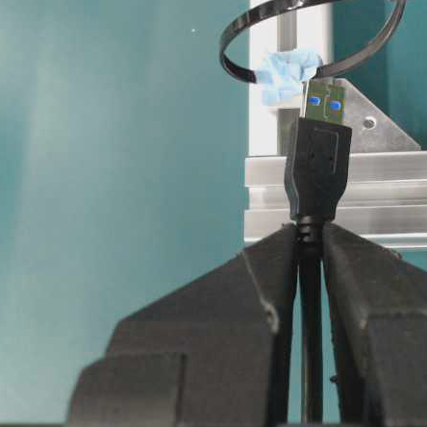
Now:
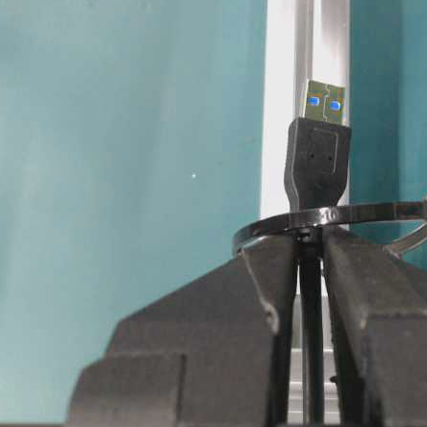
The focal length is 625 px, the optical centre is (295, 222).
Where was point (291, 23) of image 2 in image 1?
out of view
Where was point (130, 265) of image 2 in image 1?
[138, 119]
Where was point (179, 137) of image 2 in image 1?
[179, 3]
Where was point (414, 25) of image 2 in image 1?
out of view
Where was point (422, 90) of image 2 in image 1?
out of view
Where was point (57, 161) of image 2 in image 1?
[68, 32]
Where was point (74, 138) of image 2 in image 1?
[83, 12]
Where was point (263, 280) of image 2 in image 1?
on the gripper
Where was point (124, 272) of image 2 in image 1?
[133, 126]
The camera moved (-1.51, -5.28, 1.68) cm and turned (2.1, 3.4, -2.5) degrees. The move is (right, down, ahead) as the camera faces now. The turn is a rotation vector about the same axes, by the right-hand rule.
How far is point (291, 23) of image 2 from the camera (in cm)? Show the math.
Match in image 1: out of view, so can't triangulate
Depth by eye ~ 24.1 cm
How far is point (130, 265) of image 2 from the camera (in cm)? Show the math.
Match in image 1: (138, 119)
Lens distortion: small
Without the rotation = (138, 119) rotated by (-2.1, -3.4, 2.5) degrees = (103, 133)
Shift in y = 133 - 265 = -132 px
Pixels from centre = 133 - 222 = -89 px
Depth = (focal length * move down - pixels from centre * move ahead) / shift = (625 * (-5.28) - (-89) * 1.68) / (-132) = (-3300 - (-149.52)) / (-132) = -3150.48 / (-132) = 23.9 cm
